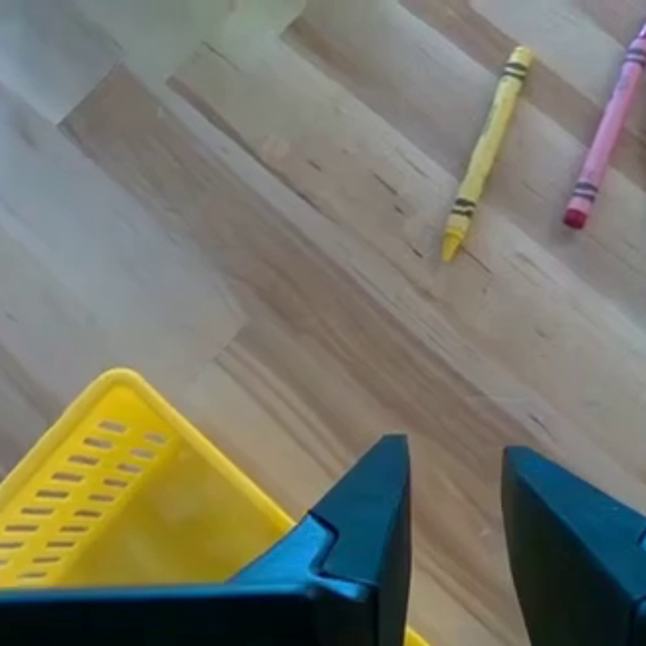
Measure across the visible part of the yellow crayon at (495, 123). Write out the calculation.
Real size ≈ 9.4 cm
Edges: (444, 260), (524, 49)
Apparent size = √((524 − 444)² + (260 − 49)²) = 226 px
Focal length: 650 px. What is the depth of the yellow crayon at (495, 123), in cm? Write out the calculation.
Depth = focal length × real size / apparent size = 650 × 9.4 / 226 = 27.0 cm
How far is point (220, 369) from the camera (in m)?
0.25
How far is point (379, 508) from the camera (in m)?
0.08
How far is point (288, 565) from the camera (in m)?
0.06
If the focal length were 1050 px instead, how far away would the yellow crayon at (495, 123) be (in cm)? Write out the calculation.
Depth = focal length × real size / apparent size = 1050 × 9.4 / 226 = 43.7 cm
